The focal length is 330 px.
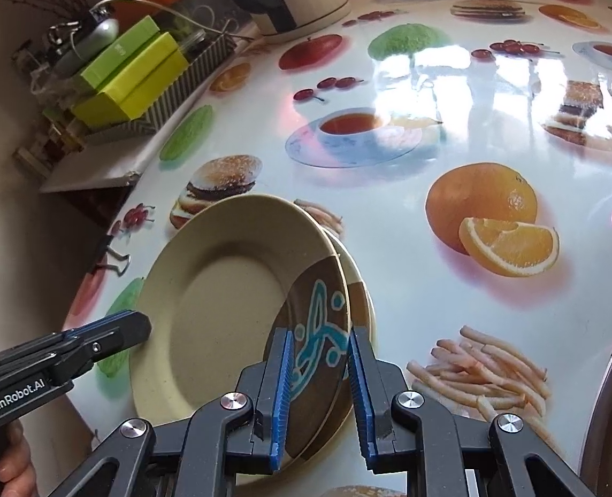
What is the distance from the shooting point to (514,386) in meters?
0.11

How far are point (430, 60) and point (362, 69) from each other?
0.07 meters

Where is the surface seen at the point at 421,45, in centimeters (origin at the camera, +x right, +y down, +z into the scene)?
(11.3, -20.3, 26.7)

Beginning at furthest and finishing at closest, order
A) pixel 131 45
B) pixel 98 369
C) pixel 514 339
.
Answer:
pixel 131 45
pixel 98 369
pixel 514 339

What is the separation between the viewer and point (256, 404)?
7.9 cm

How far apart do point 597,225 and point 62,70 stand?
68.8 cm

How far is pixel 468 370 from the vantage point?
4.99 inches

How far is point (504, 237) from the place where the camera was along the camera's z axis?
148 mm

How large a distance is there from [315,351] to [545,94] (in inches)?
9.43

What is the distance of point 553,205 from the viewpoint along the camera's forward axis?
0.14 m

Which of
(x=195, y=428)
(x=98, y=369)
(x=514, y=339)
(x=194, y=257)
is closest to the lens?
(x=195, y=428)

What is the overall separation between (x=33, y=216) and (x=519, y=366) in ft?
3.80

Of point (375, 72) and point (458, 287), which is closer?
point (458, 287)

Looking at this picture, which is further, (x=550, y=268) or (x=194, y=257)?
(x=194, y=257)

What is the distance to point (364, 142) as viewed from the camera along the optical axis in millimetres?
225

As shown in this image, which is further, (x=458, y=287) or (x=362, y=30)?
(x=362, y=30)

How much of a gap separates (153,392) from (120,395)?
92 mm

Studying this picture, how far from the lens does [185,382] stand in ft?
0.50

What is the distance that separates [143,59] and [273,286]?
0.47 metres

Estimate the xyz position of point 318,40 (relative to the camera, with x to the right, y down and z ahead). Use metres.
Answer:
(0.014, -0.264, 0.358)

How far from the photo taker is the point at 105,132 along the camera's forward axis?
496 mm

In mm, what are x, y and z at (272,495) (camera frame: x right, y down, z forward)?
(-18, 124, 131)

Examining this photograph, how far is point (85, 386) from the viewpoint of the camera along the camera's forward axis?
23.0 cm
